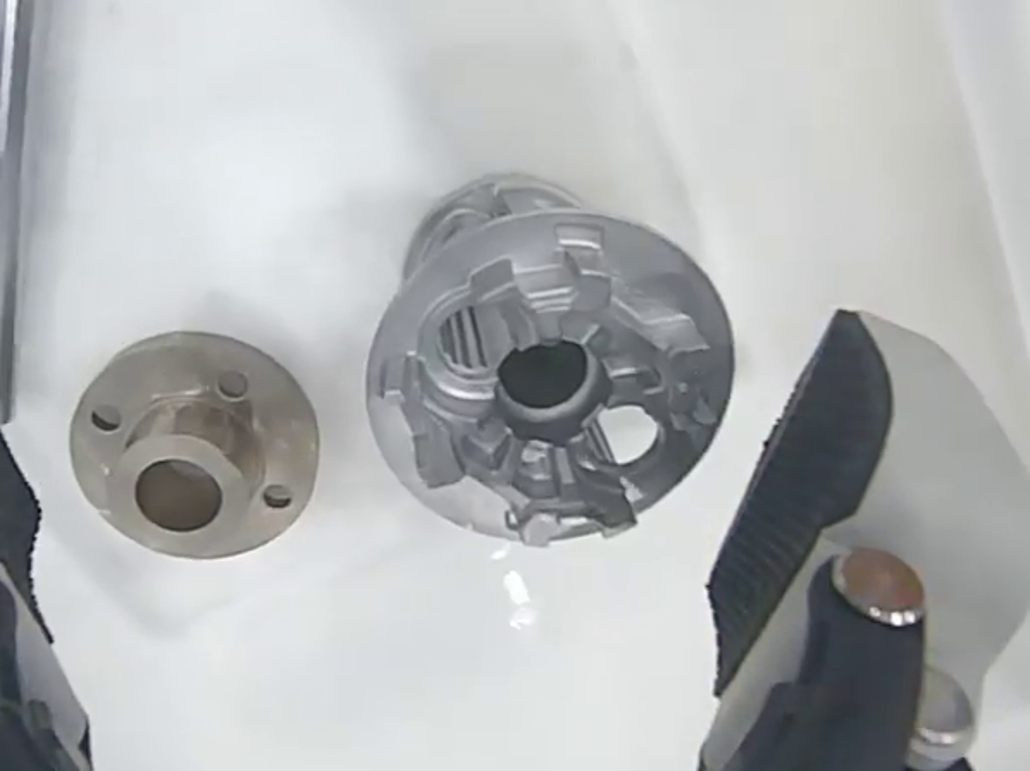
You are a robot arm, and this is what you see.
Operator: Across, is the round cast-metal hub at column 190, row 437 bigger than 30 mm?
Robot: Yes
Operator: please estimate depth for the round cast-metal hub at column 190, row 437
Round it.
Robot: 0.18 m or so.
